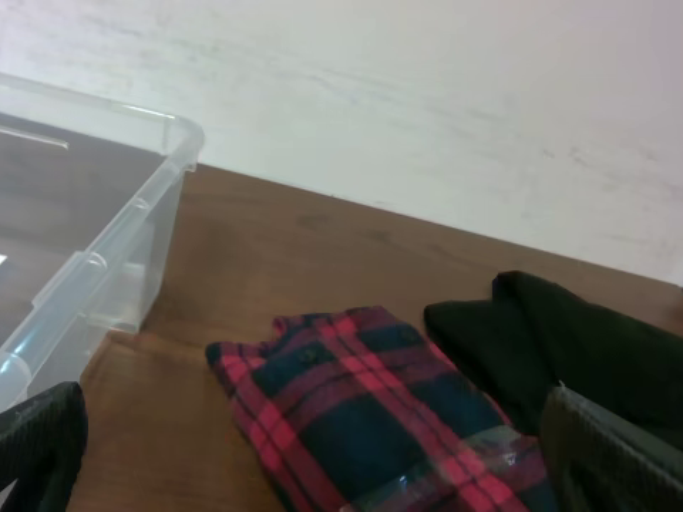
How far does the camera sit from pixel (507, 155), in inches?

About 23.1 in

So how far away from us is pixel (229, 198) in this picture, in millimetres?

About 533 mm

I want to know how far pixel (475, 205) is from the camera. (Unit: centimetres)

About 62.0 cm

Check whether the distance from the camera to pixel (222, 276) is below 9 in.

No

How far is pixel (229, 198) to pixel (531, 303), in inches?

About 13.3 in

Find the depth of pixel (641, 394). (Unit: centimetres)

About 36.6 cm

